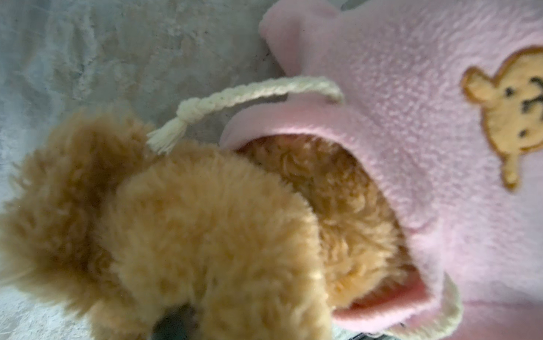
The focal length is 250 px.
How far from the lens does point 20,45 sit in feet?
0.273

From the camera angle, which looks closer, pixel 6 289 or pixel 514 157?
pixel 514 157

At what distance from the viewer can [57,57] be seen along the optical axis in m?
0.090

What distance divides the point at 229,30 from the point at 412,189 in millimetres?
99

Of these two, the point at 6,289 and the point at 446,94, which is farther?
the point at 6,289

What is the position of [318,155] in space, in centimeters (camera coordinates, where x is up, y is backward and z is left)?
(0.4, -8.5, -1.4)

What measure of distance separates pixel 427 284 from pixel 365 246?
0.022 m

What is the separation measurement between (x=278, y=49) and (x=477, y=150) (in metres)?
0.082

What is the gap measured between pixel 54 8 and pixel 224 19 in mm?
69

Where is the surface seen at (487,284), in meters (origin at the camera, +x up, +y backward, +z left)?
(-0.037, -0.102, -0.074)

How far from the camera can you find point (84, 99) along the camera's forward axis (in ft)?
0.332

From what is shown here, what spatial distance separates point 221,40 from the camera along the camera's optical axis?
0.119 m

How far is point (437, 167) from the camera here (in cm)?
8.5

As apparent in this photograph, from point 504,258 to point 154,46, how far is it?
15.2cm

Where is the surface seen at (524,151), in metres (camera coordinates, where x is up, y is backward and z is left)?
(0.006, -0.089, -0.075)

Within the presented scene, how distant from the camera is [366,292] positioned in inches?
3.52

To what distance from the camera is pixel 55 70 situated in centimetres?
9.2

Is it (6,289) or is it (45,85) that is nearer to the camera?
(45,85)

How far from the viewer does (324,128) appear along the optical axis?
7.8cm

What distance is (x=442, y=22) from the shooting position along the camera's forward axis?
3.06 inches

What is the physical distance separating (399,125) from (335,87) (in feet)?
0.073
